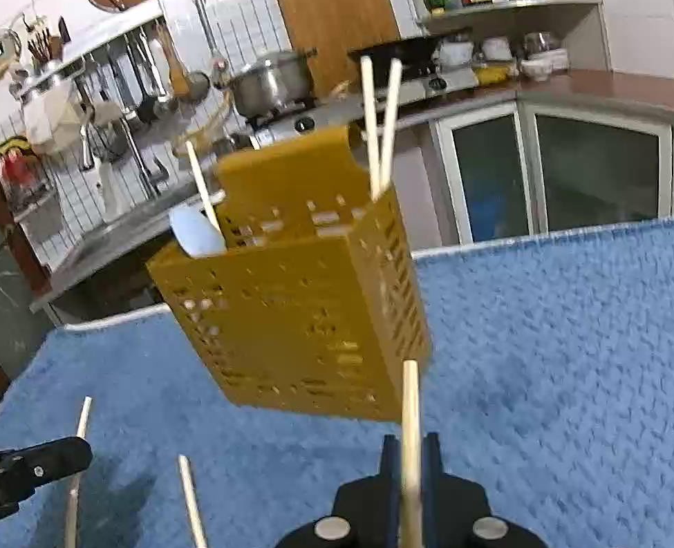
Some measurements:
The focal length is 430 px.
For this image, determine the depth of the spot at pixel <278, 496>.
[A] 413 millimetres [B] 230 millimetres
[B] 230 millimetres
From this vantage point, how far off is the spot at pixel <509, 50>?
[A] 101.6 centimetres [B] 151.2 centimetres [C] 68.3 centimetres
[B] 151.2 centimetres
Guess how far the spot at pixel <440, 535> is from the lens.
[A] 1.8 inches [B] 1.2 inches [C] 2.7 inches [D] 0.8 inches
[C] 2.7 inches
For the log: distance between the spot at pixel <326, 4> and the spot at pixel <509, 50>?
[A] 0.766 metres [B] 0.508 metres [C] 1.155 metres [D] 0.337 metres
[A] 0.766 metres
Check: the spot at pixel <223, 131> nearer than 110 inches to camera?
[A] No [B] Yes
[B] Yes
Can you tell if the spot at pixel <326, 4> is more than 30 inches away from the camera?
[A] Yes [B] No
[A] Yes
